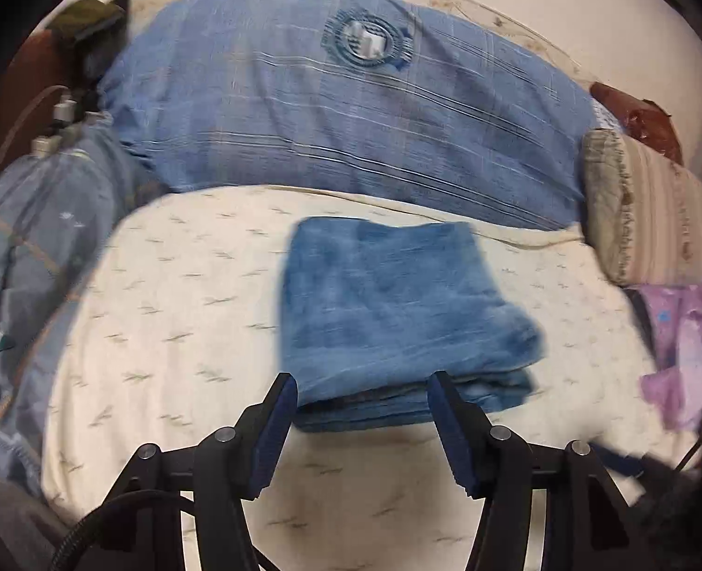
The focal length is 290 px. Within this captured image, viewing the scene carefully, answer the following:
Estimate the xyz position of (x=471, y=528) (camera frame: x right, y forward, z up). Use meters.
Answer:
(0.089, 0.143, -0.180)

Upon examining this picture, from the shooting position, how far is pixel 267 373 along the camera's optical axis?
20.9 centimetres

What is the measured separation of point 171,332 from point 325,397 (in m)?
0.161

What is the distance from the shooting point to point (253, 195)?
0.383 m

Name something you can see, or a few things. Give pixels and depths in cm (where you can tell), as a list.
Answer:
- striped beige cushion [651,208]
- grey-blue blanket [40,227]
- blue denim pants [386,310]: 21.3 cm
- big blue plaid pillow [357,114]: 41.0 cm
- cream leaf-print bedsheet [171,320]: 22.9 cm

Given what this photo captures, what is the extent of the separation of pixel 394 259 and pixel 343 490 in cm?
19.9

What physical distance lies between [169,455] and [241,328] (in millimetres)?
178

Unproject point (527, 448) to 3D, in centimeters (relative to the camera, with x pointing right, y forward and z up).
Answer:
(5.1, 6.2, -4.7)

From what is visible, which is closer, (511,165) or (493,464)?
(493,464)

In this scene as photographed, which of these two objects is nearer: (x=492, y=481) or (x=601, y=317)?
(x=492, y=481)

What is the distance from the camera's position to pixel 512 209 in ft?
1.547

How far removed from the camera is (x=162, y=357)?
7.83 inches

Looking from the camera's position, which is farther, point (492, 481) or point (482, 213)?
point (482, 213)

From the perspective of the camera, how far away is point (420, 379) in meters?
0.166

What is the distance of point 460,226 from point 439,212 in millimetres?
211

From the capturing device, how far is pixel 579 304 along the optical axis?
36.8 cm

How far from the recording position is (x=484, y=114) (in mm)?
408

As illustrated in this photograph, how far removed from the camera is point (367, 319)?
203mm
